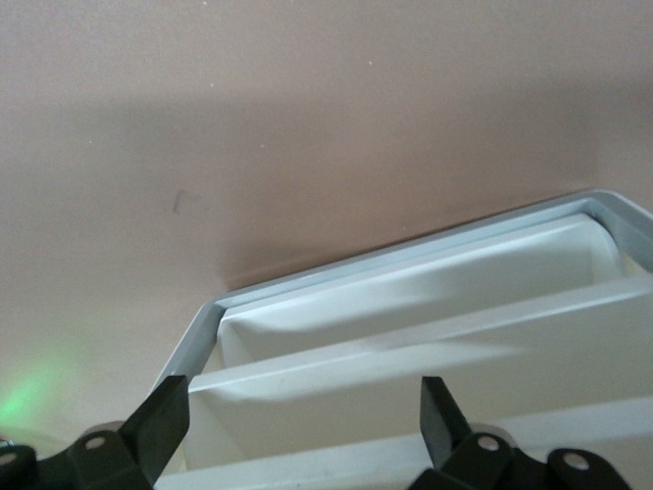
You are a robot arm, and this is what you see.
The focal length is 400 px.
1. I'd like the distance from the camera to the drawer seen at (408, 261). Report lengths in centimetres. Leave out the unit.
25.8
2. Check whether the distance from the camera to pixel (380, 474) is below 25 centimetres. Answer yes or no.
yes
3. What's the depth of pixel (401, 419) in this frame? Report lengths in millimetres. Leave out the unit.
228
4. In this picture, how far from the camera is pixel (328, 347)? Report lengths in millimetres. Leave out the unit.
218
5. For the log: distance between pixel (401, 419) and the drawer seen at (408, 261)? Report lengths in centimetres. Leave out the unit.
9.6
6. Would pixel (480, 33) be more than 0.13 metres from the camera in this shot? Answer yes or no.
yes
